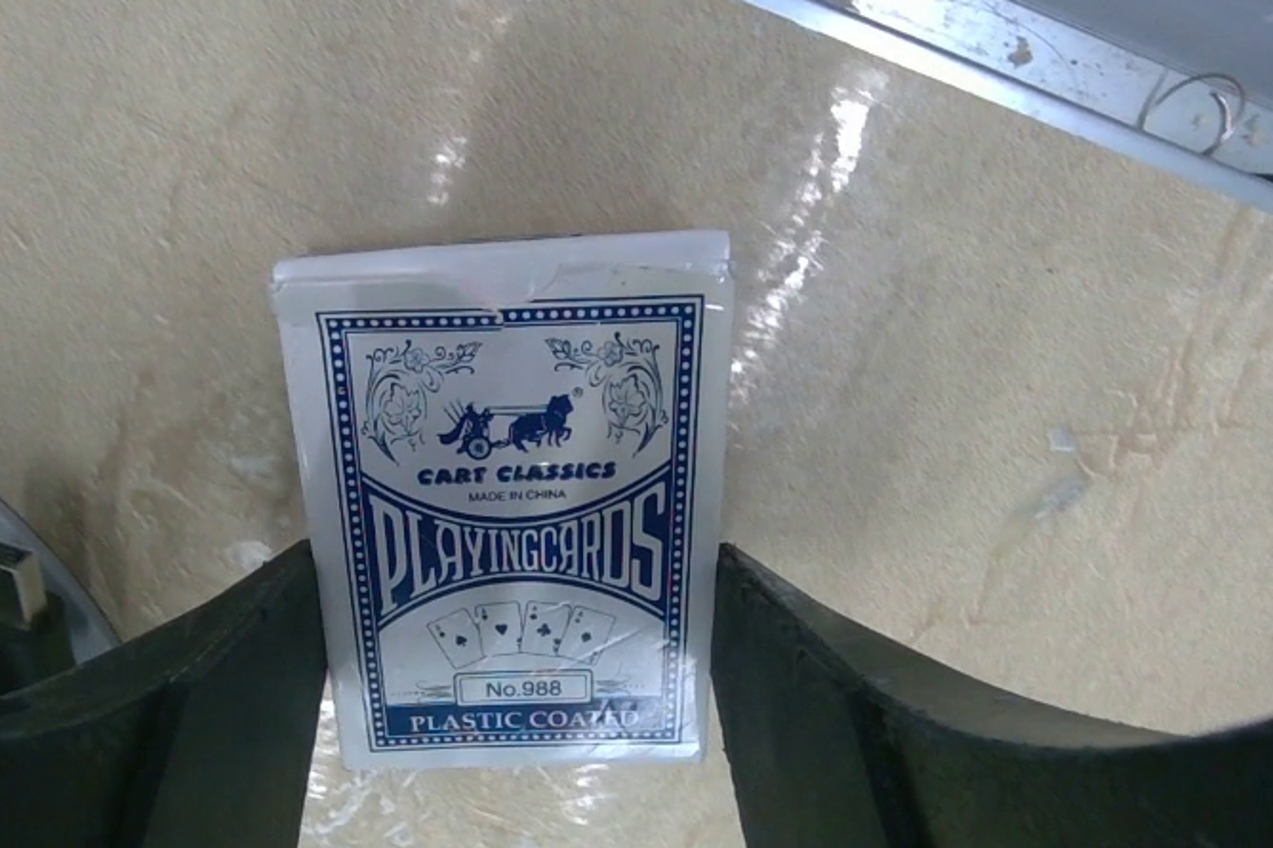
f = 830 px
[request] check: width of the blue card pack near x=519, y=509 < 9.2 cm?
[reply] Yes
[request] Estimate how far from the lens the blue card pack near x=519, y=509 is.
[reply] Seen from the camera, the blue card pack near x=519, y=509 lies at a depth of 12.9 cm.
